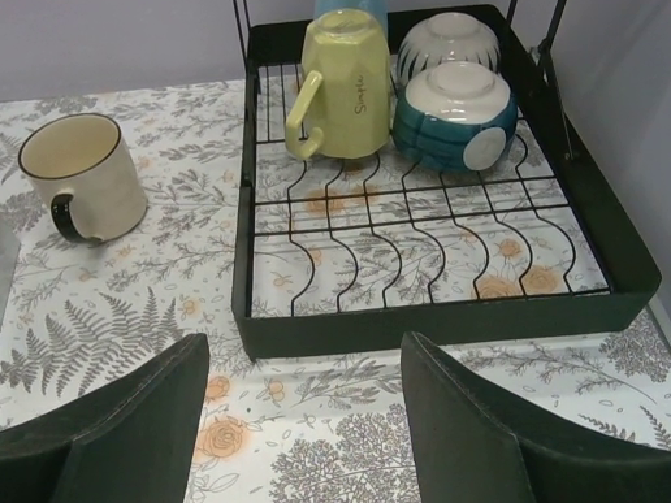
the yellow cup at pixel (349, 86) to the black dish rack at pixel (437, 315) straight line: 0.218 m
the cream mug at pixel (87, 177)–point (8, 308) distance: 0.139 m
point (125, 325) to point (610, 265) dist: 0.390 m
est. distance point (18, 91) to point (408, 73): 0.502 m
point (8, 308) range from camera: 0.426 m
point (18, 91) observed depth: 0.653 m
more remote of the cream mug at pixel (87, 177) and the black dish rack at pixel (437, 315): The cream mug
